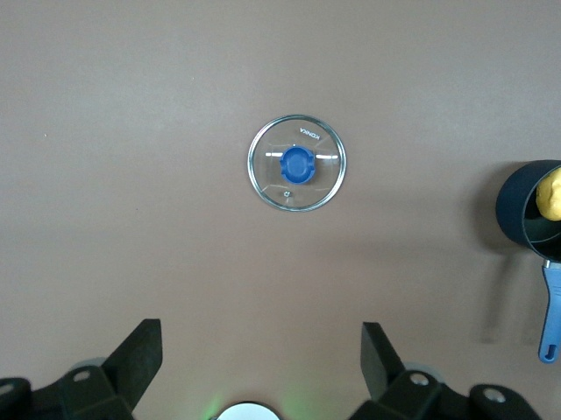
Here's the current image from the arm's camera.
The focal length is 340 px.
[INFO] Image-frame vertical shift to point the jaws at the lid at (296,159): up
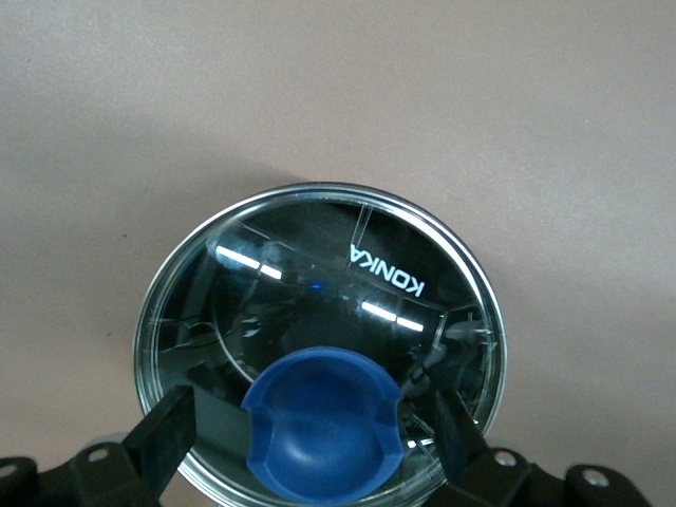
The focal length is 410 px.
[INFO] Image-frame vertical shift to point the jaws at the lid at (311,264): up
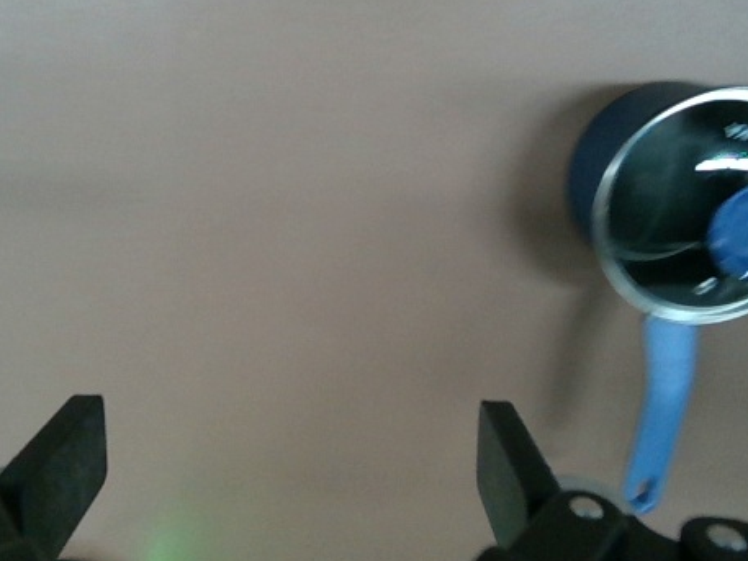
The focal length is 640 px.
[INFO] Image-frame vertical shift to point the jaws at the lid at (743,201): up
